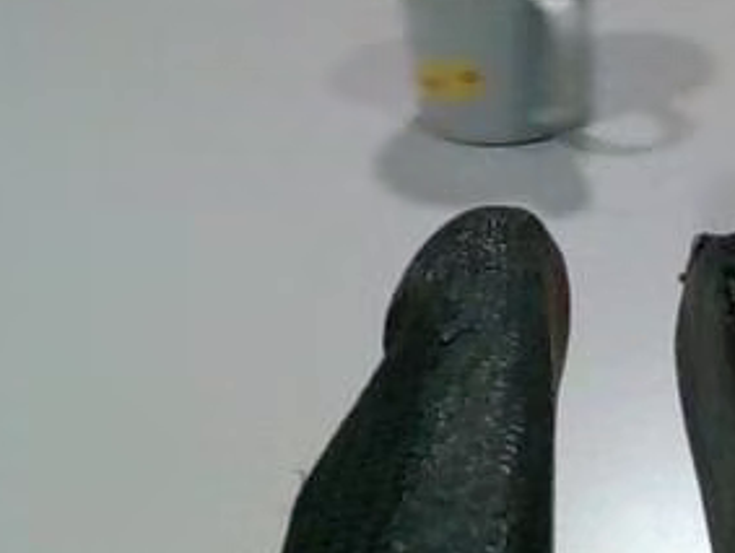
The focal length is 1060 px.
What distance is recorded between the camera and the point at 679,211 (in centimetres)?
36.5

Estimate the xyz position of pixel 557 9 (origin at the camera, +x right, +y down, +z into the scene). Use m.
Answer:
(0.068, -0.095, 0.368)

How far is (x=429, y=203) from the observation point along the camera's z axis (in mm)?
401

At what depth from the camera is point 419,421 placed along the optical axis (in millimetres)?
68

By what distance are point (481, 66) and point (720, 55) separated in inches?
5.10

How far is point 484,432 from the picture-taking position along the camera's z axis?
66 mm

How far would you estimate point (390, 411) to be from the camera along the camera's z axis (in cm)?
7.0

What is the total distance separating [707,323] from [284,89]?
43.8 centimetres

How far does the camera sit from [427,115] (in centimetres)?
43.2

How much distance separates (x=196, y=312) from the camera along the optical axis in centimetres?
37.4

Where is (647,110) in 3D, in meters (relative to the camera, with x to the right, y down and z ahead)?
(0.117, -0.069, 0.427)

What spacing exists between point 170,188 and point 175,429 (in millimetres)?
145

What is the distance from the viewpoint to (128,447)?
327 millimetres

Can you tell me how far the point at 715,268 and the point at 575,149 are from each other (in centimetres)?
34.1

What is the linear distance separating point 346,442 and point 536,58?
340 millimetres

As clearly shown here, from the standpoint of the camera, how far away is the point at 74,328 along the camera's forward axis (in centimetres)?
38.0

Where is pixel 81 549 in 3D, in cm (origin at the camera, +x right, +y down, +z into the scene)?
(-7.3, 7.0, 30.0)

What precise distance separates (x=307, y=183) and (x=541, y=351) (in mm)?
359
